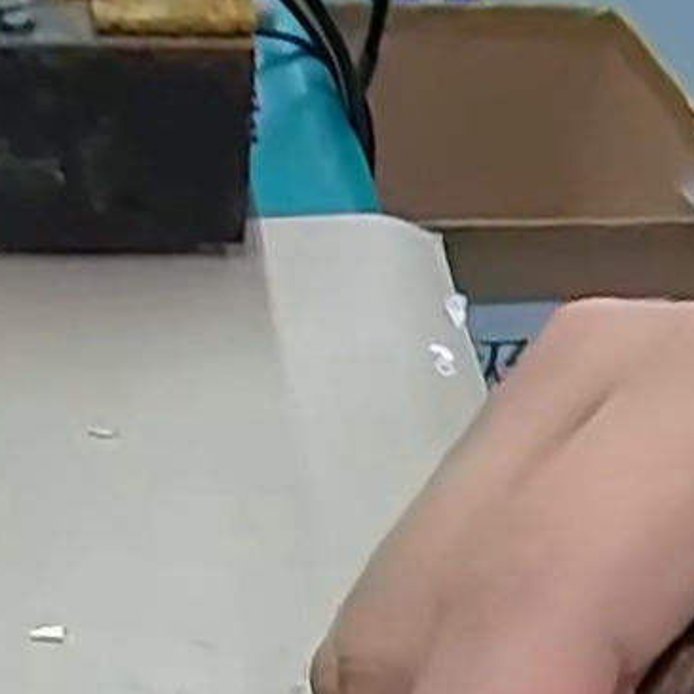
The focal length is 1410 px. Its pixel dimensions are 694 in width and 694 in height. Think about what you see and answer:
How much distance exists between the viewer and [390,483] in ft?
1.21

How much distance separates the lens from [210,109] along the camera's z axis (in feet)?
1.32

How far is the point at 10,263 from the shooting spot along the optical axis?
41.9cm

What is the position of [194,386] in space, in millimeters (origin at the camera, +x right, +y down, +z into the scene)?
(-42, 11, 386)

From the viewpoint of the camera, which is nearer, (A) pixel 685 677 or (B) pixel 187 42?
(A) pixel 685 677

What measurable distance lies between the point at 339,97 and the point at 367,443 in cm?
18.3

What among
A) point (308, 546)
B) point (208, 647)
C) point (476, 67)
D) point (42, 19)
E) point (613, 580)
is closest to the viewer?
point (613, 580)

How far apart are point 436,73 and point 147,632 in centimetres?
129.4

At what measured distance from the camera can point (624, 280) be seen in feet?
4.15

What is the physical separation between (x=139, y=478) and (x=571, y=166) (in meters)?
1.40

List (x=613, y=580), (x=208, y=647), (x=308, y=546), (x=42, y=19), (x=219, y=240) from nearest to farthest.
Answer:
(x=613, y=580) < (x=208, y=647) < (x=308, y=546) < (x=42, y=19) < (x=219, y=240)

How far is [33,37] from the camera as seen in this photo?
15.17 inches

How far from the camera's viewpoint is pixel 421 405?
0.40 meters

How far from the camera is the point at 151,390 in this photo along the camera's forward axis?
37.9cm

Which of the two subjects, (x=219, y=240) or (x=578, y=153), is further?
(x=578, y=153)

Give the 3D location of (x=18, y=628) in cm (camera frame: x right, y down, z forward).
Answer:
(-7.5, 6.3, 31.1)

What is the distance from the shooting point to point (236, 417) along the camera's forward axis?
0.38 metres

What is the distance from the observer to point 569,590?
148mm

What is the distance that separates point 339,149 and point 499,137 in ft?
3.77

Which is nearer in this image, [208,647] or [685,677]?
[685,677]

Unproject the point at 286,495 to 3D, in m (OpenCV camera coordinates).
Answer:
(-0.016, 0.038, 0.364)

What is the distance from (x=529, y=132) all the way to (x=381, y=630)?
152.2 cm

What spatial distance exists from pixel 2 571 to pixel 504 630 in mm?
204
